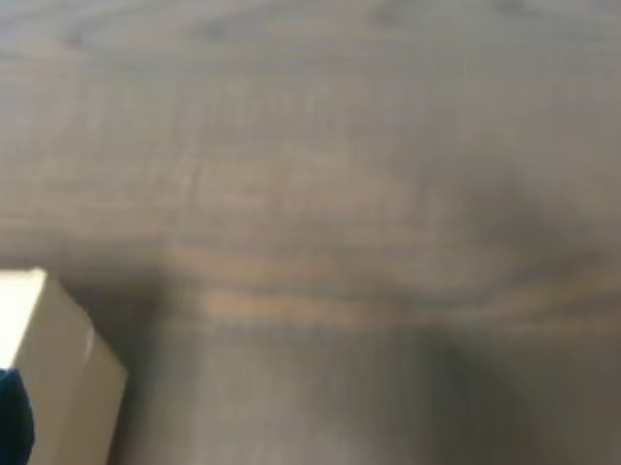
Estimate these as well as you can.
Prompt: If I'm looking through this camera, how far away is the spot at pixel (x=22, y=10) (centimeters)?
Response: 51.9 centimeters

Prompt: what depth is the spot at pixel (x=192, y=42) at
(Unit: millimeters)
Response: 475 millimeters

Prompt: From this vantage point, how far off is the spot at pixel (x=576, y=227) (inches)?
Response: 13.8 inches

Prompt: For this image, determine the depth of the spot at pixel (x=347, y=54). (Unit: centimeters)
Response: 45.1 centimeters

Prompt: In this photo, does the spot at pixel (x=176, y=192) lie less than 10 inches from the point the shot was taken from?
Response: no

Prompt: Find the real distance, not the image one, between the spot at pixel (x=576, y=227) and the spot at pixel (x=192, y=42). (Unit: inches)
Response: 11.9 inches

